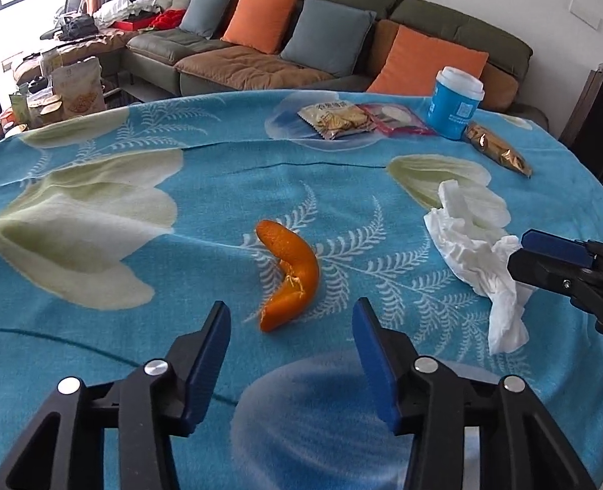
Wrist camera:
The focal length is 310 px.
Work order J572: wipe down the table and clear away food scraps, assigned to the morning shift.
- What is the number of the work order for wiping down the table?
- The work order number is J572.
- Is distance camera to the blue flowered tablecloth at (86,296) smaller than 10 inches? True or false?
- True.
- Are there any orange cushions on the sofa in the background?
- Yes, there are orange cushions on the sofa.
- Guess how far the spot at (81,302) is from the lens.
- 5.2 inches.
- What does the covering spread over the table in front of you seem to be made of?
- It seems to be made of fabric.
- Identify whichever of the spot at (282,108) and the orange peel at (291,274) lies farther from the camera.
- The spot at (282,108).
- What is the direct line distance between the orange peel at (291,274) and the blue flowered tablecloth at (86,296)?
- 4.3 inches.
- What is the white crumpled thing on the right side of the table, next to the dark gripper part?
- A crumpled tissue
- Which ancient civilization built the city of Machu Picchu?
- The Inca
